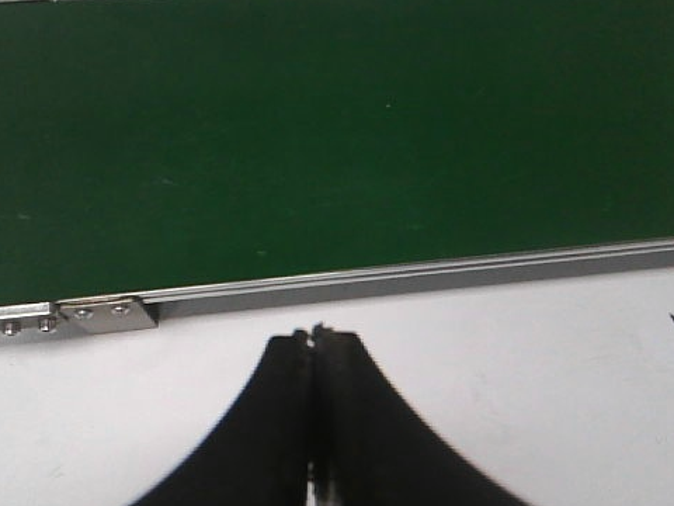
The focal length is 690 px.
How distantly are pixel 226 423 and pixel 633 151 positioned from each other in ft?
1.005

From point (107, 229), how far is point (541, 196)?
0.658ft

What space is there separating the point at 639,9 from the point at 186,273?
268mm

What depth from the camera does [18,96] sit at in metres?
0.314

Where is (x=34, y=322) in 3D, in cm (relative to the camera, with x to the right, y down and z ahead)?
(-13.1, 3.0, 29.7)

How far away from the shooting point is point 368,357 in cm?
10.9

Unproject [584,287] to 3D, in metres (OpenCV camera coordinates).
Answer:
(0.138, 0.019, 0.394)

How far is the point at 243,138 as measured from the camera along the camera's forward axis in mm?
321

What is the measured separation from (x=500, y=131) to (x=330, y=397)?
26.4cm

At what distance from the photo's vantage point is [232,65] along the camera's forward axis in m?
0.330

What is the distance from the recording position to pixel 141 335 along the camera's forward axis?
0.361m

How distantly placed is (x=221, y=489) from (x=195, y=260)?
0.787 feet

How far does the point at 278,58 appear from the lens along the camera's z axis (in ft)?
1.095

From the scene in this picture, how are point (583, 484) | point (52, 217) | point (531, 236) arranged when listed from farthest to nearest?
point (583, 484) → point (531, 236) → point (52, 217)

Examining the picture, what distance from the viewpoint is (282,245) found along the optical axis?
309 mm

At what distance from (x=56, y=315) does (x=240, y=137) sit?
114 mm

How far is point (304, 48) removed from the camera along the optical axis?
336 mm

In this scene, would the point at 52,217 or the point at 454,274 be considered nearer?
the point at 52,217

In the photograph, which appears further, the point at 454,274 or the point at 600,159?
the point at 454,274

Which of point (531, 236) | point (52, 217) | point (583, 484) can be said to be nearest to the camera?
point (52, 217)

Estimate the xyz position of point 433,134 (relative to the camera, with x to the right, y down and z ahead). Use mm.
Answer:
(46, -57, 332)

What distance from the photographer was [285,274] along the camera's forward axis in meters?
0.306
